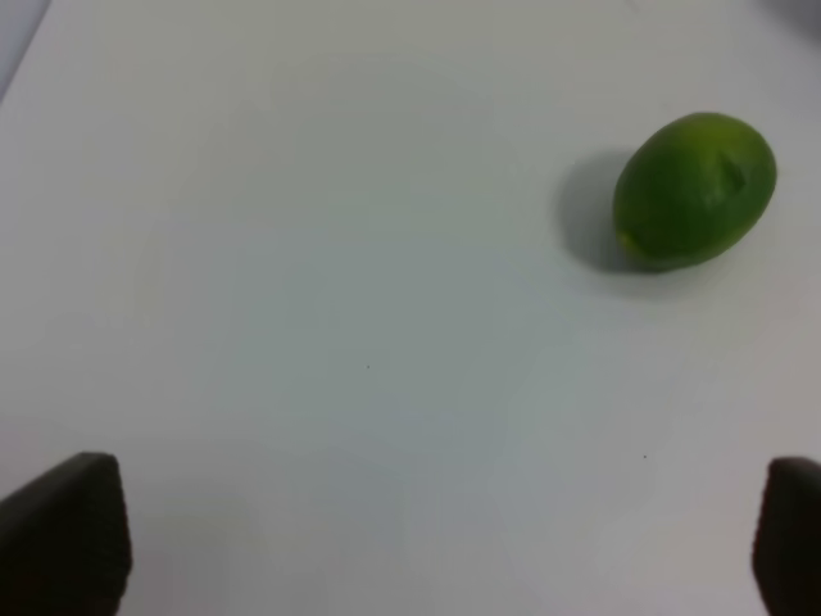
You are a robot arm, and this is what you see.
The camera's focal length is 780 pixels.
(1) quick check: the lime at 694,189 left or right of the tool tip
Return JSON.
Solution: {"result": "right"}
